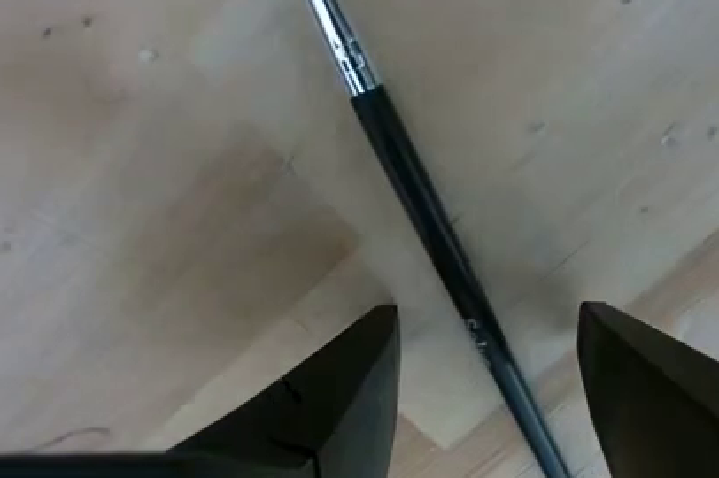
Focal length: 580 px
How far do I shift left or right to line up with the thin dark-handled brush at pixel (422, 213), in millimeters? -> It's 15 mm left.
